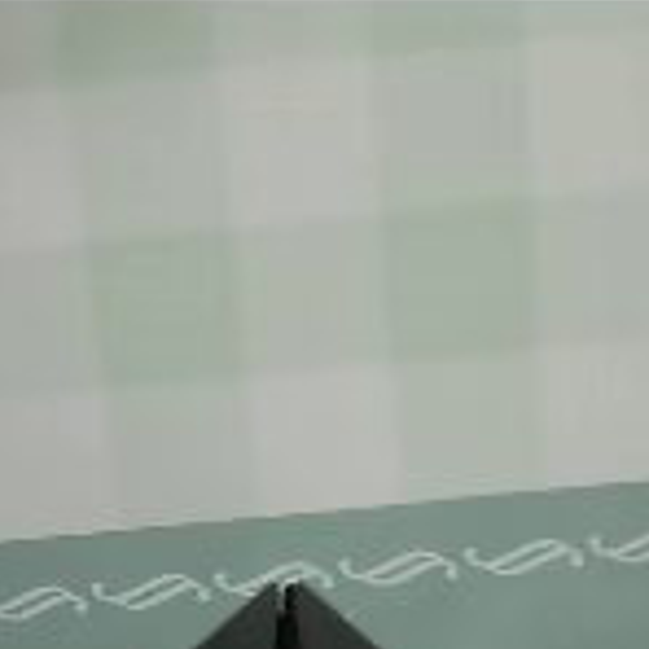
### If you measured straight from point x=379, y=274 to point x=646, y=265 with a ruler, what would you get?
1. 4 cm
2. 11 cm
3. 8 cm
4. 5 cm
3. 8 cm

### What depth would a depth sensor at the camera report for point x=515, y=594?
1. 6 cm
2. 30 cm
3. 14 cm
2. 30 cm

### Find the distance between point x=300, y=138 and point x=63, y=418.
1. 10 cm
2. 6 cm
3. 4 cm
1. 10 cm

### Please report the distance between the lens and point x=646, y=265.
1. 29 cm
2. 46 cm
1. 29 cm

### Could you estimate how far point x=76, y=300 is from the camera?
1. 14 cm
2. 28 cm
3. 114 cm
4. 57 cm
2. 28 cm

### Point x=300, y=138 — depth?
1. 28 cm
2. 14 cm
1. 28 cm

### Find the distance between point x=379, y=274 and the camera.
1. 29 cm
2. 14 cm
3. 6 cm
1. 29 cm

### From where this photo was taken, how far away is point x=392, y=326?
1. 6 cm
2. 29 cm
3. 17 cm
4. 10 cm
2. 29 cm

